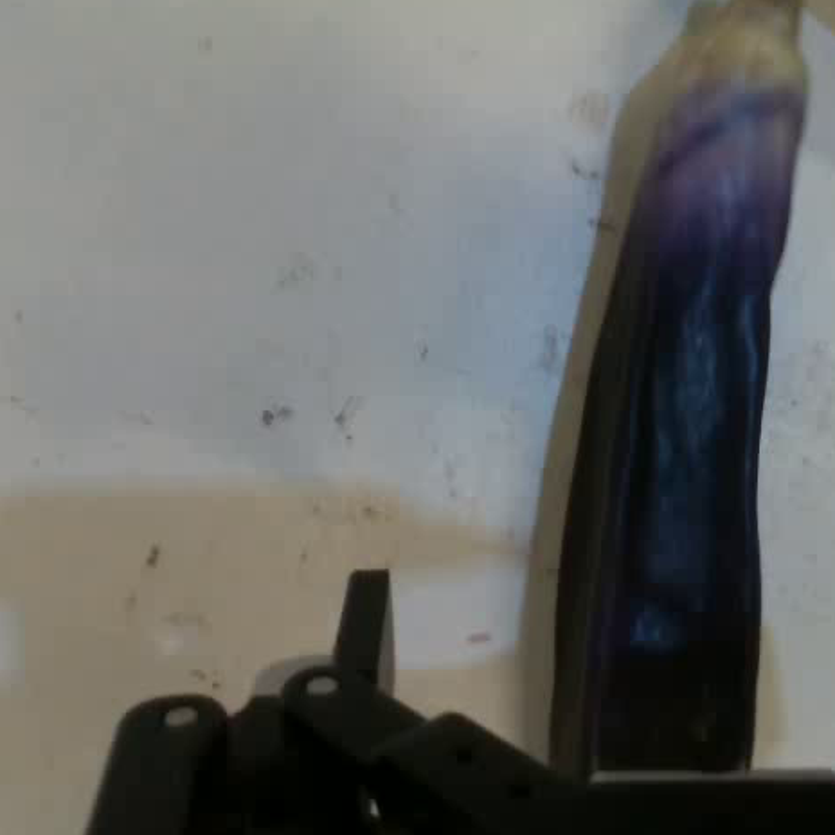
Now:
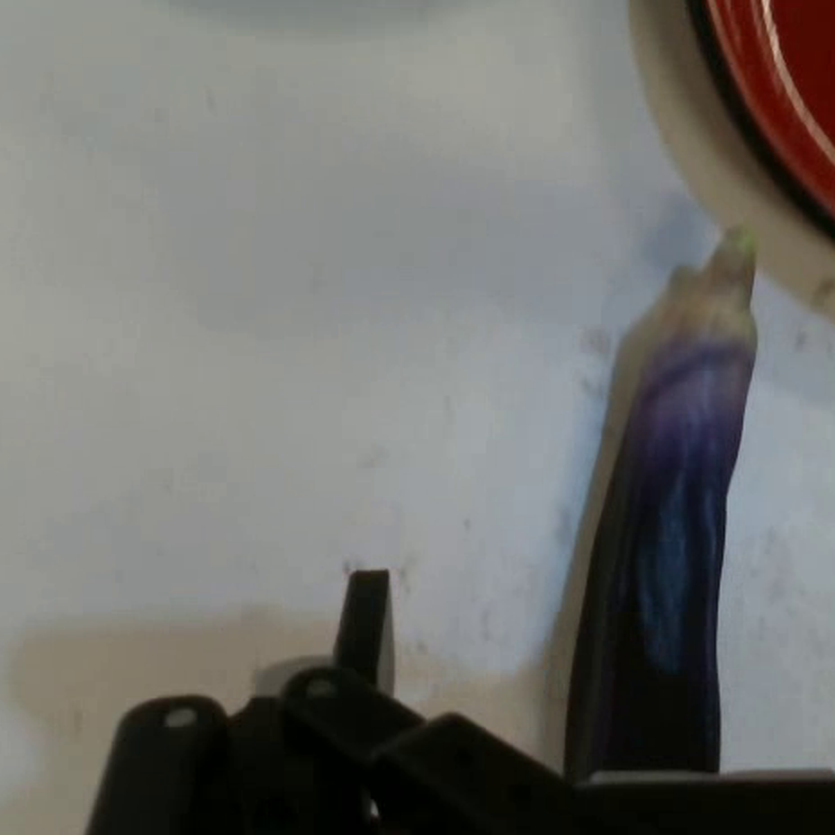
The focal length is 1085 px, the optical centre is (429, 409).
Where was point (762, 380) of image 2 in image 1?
[812, 149]
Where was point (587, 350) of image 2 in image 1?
[577, 120]
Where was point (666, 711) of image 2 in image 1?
[691, 580]
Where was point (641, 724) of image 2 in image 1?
[658, 598]
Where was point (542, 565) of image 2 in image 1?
[524, 404]
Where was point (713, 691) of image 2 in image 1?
[751, 553]
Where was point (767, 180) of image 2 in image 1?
out of view
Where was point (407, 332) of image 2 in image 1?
[338, 101]
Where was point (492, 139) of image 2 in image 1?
out of view
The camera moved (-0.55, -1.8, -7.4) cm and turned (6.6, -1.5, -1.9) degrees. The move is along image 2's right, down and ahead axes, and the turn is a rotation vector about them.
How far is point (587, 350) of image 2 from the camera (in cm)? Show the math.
Match in image 1: (577, 120)
Lens distortion: small
Without the rotation = (577, 120) rotated by (-6.6, 1.5, 1.9) degrees = (610, 255)
Parallax in y = 255 - 350 = -95 px
Pixels from centre = 255 - 409 = -154 px
Depth = (focal length * move down - pixels from centre * move ahead) / parallax = (1085 * (-1.8) - (-154) * (-7.4)) / (-95) = (-1953 - 1139.6) / (-95) = -3092.6 / (-95) = 32.6 cm
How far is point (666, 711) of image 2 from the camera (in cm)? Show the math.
Match in image 1: (691, 580)
Lens distortion: small
Without the rotation = (691, 580) rotated by (-6.6, 1.5, 1.9) degrees = (720, 722)
Parallax in x = 720 - 666 = 54 px
Pixels from centre = 720 - 429 = 291 px
Depth = (focal length * move right - pixels from centre * move ahead) / parallax = (1085 * (-0.55) - 291 * (-7.4)) / 54 = (-596.75 - (-2153.4)) / 54 = 1556.65 / 54 = 28.8 cm
